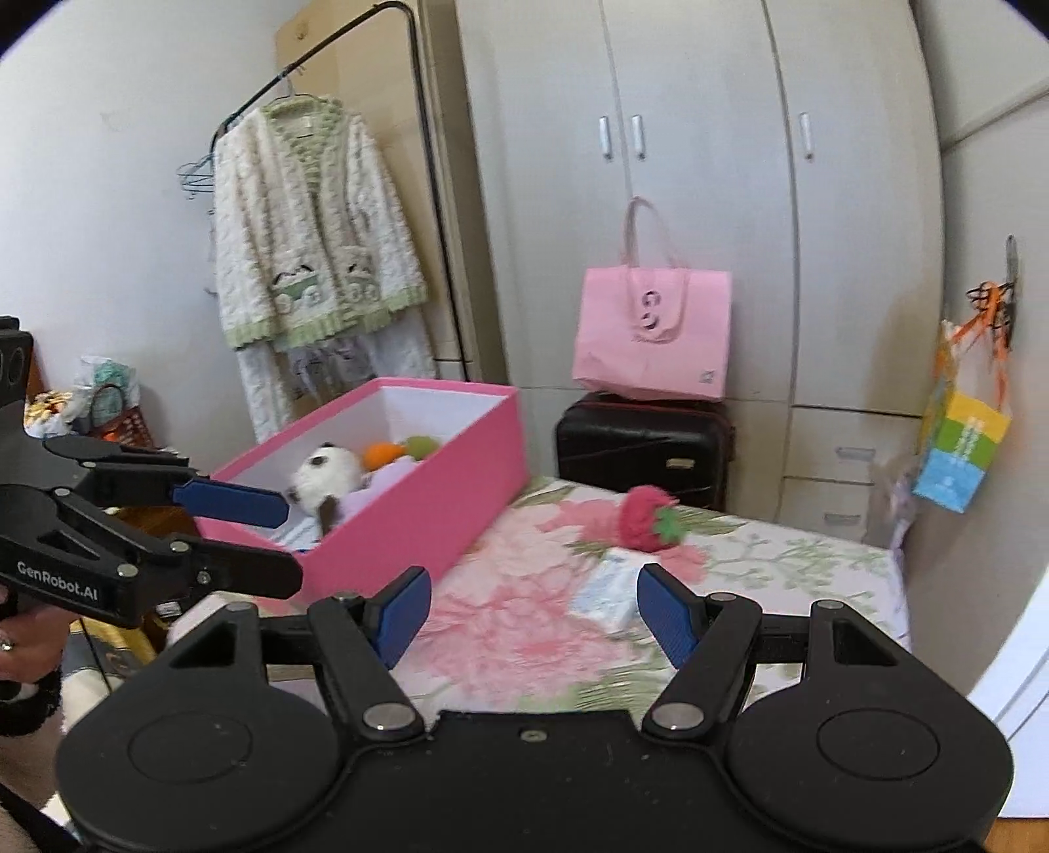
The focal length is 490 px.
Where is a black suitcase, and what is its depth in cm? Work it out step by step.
Location: (613, 442)
Endpoints: (556, 435), (732, 458)
Apparent size = √((732 − 556)² + (458 − 435)²) = 177 px
True size ≈ 36.3 cm
Distance from the camera = focal length × true size / apparent size = 490 × 36.3 / 177 = 100.5 cm
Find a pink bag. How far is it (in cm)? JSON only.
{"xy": [653, 330], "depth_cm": 92.3}
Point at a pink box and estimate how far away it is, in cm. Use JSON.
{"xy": [435, 514], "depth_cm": 39.0}
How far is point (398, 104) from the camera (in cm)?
106.7
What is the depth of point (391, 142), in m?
1.135
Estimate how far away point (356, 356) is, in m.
1.502
